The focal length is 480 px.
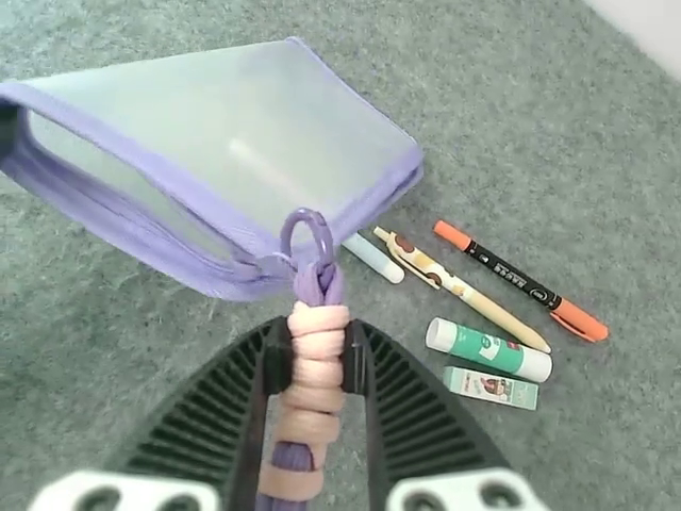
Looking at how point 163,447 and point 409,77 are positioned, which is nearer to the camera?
point 163,447

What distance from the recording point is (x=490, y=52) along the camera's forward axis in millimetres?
375

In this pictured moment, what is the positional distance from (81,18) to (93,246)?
0.530ft

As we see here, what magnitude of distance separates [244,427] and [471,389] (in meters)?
0.247

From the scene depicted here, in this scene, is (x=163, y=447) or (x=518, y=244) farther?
(x=518, y=244)

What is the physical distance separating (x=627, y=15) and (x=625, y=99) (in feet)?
0.241

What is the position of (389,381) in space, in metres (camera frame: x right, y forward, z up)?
(0.012, 0.108, -0.029)

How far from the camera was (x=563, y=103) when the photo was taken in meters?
0.376

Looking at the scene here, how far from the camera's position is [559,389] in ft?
1.076

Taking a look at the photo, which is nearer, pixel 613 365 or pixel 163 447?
pixel 163 447

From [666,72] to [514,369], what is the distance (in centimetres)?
28.3

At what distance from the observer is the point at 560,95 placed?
37.7 centimetres

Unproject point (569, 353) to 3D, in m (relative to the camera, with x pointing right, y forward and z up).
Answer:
(0.162, 0.334, -0.071)

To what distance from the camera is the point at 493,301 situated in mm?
335

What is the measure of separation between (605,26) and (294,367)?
41.5 centimetres

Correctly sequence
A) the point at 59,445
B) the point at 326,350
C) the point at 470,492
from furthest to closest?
1. the point at 59,445
2. the point at 326,350
3. the point at 470,492

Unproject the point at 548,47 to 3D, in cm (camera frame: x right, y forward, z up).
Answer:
(16.9, 38.3, 16.0)

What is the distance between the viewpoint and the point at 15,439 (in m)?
0.273

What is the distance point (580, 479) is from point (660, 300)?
0.463ft

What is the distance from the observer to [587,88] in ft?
1.252

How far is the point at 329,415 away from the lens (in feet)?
0.419

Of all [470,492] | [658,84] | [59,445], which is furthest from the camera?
[658,84]

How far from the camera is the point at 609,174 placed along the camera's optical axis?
36.9cm
